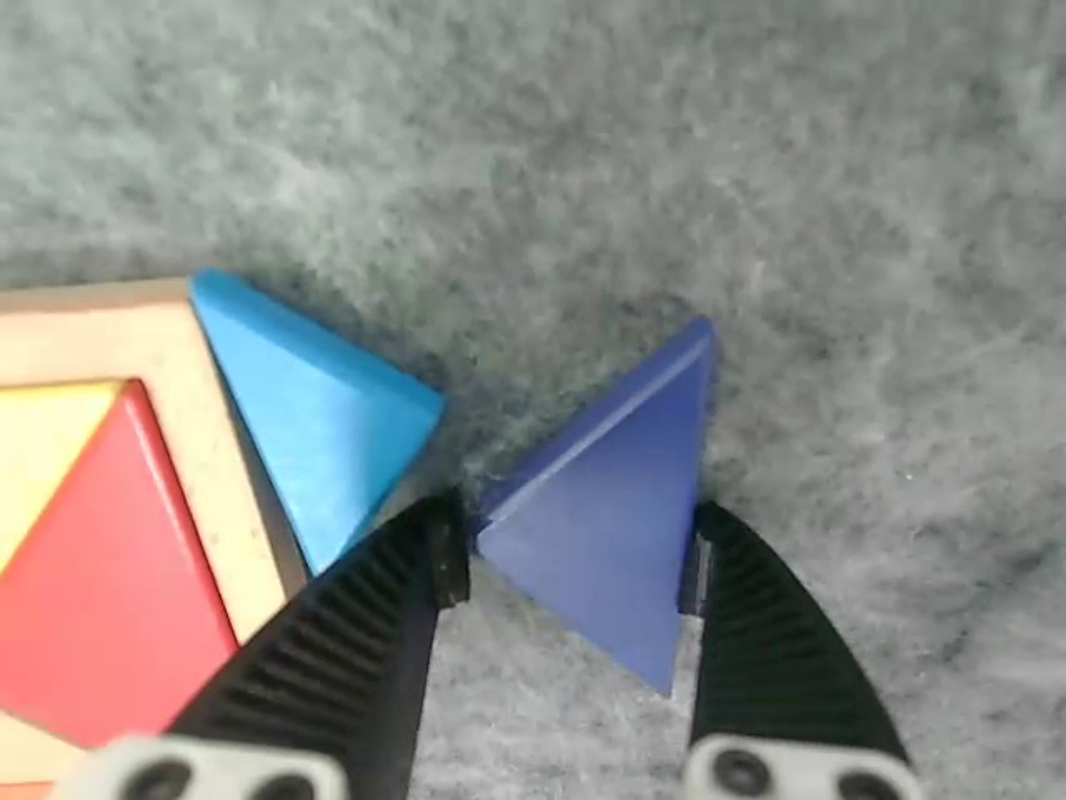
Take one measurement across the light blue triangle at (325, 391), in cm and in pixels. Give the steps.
Actual size ≈ 2.1 cm
Endpoints: (245, 429), (386, 363)
Size in the image = √((386 - 245)² + (429 - 363)²) = 156 px
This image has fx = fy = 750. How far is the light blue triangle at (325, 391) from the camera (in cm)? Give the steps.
Depth = focal length × actual size / size in the image = 750 × 2.1 / 156 = 10.1 cm
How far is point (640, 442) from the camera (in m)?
0.105
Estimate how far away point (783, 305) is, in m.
0.097
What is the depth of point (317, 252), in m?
0.097
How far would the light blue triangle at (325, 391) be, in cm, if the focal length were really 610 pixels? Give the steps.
Depth = focal length × actual size / size in the image = 610 × 2.1 / 156 = 8.2 cm
